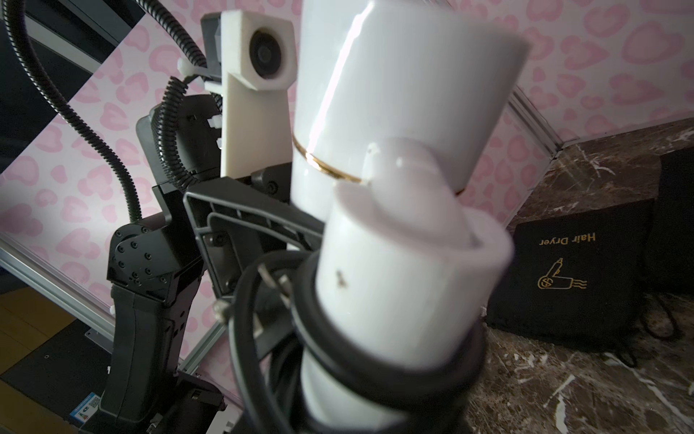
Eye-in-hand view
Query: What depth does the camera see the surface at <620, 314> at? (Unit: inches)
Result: About 12.4 in from the camera.
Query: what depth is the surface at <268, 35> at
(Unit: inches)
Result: The camera is 4.9 in from the surface at <268, 35>.
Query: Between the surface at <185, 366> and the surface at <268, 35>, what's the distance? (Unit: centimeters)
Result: They're about 66.7 cm apart.
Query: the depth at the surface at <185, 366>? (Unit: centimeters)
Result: Looks like 54.9 cm.
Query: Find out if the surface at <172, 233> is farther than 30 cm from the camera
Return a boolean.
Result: false
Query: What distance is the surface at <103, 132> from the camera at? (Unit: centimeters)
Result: The depth is 54.1 cm.
